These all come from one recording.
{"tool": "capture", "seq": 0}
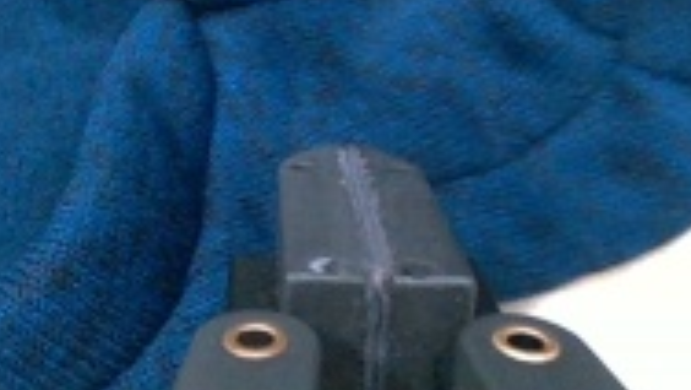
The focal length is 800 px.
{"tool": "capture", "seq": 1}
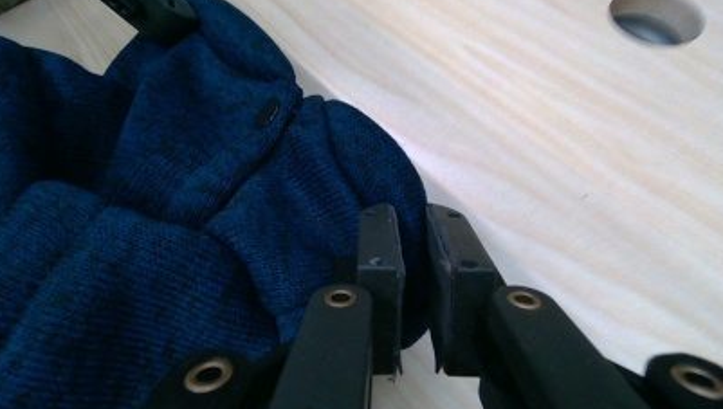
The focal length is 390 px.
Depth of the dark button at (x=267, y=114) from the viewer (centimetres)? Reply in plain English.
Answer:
From the lens, the dark button at (x=267, y=114) is about 12.4 cm away.
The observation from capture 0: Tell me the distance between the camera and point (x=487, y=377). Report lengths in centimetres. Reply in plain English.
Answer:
The estimated depth of point (x=487, y=377) from the camera is 6.9 cm.
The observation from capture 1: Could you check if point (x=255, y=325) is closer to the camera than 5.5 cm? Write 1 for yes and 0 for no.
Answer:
0
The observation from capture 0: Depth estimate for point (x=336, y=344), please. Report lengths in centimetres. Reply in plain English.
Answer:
Point (x=336, y=344) lies at roughly 7.9 cm from the camera.
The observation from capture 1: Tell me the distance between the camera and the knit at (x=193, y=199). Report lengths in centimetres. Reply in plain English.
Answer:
The knit at (x=193, y=199) lies at roughly 11.0 cm from the camera.
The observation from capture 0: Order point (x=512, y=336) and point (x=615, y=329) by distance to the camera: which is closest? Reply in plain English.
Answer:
Looking at point (x=512, y=336) and point (x=615, y=329), what sits nearer the lens is point (x=512, y=336).
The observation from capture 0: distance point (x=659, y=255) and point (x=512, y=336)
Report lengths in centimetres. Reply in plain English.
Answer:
The segment joining point (x=659, y=255) and point (x=512, y=336) has a length of 9.8 cm.
